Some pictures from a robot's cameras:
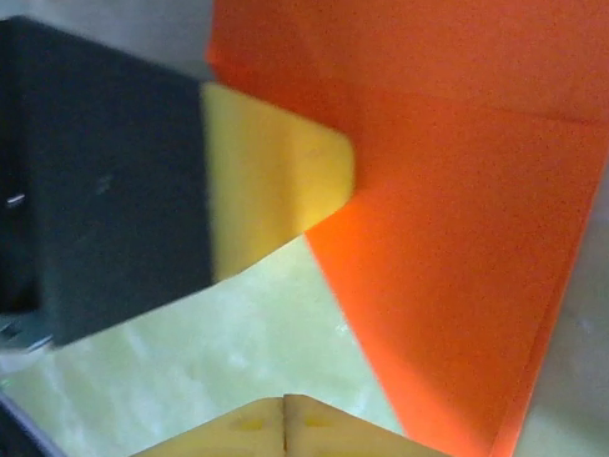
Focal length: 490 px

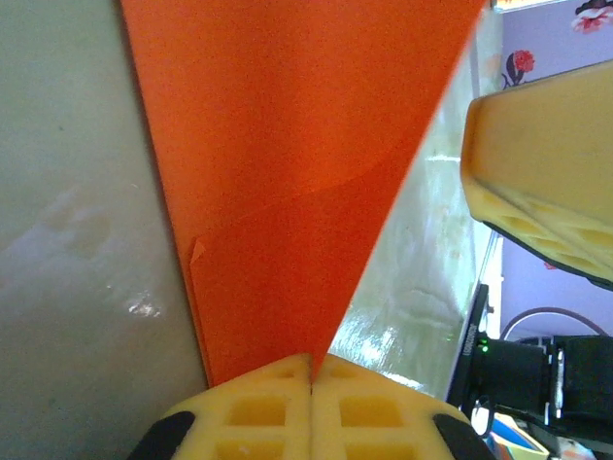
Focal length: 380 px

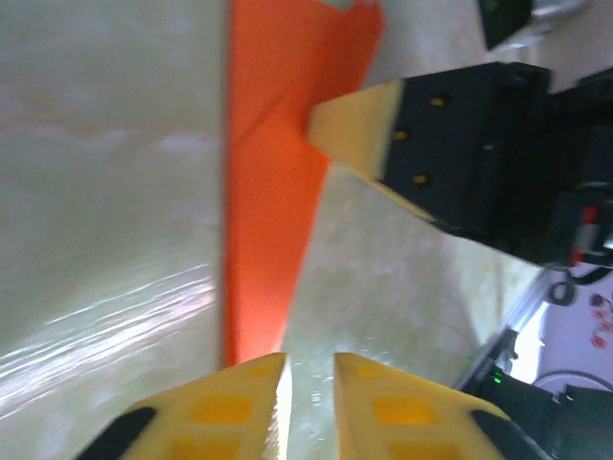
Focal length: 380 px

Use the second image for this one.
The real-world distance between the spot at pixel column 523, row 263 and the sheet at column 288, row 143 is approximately six hundred sixty-seven millimetres.
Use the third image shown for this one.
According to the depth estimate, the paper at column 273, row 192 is one hundred fifty millimetres from the camera.
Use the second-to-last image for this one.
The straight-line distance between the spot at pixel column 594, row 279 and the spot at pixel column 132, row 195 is one hundred seventeen millimetres.
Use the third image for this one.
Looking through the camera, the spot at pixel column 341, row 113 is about one hundred forty-three millimetres away.
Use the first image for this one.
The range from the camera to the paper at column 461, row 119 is ninety-six millimetres.
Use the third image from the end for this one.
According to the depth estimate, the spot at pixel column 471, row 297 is one hundred three millimetres from the camera.
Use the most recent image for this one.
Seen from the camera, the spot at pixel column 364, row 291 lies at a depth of two hundred thirteen millimetres.
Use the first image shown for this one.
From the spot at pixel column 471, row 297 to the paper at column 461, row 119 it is thirty-six millimetres.
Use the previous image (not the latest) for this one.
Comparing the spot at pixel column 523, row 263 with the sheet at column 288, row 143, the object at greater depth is the spot at pixel column 523, row 263.
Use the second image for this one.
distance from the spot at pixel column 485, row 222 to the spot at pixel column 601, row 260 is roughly twenty-six millimetres
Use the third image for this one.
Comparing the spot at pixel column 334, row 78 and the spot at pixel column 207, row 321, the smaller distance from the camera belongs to the spot at pixel column 207, row 321.
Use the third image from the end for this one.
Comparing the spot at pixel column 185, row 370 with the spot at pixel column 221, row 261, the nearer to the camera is the spot at pixel column 221, row 261.
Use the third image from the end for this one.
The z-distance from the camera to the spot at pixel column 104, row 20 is one hundred sixty-one millimetres.
